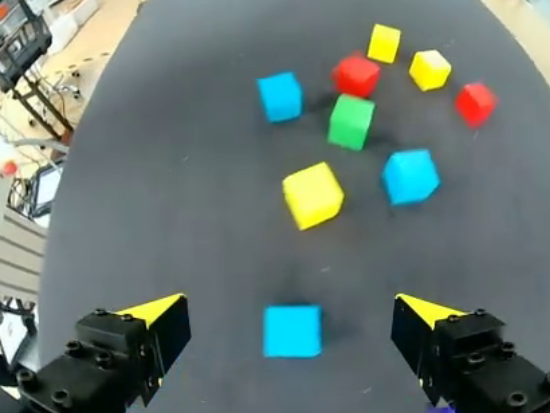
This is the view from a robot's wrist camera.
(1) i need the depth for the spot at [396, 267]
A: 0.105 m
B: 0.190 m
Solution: B
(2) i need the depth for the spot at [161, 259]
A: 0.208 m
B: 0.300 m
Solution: A
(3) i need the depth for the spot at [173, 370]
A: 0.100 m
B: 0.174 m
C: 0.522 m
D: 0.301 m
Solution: B
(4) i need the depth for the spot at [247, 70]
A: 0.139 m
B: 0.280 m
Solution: B
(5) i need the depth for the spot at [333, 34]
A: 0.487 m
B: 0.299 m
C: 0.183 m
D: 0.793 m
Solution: B
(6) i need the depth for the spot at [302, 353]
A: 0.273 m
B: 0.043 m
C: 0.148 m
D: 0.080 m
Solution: C
